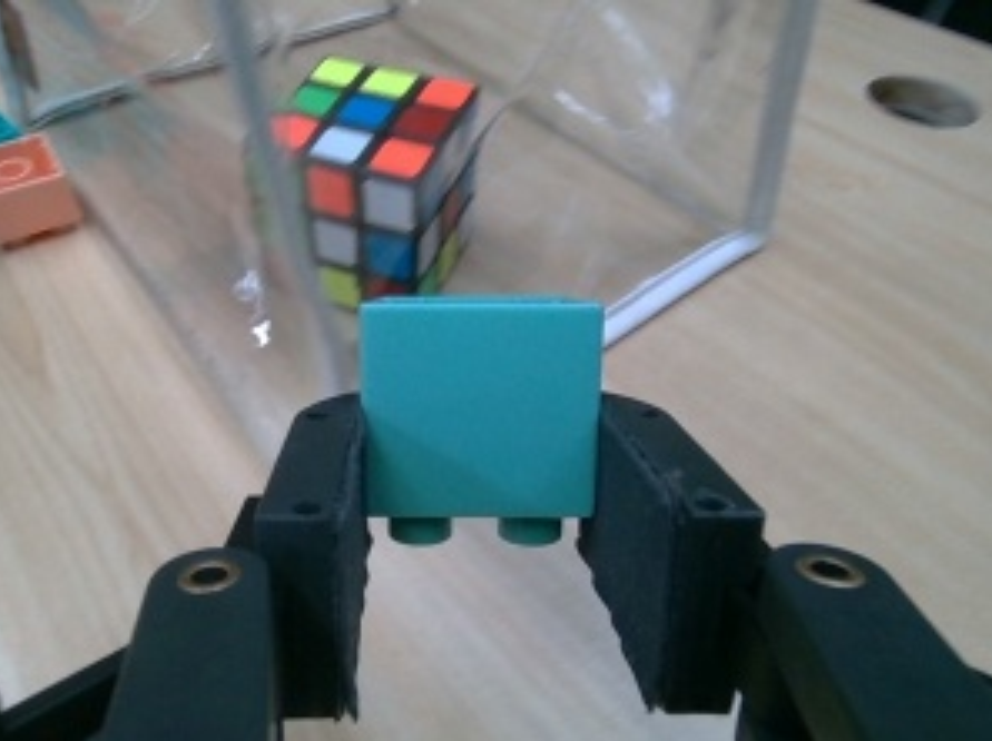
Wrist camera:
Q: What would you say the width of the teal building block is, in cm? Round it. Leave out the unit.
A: 3
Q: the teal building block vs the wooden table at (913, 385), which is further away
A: wooden table
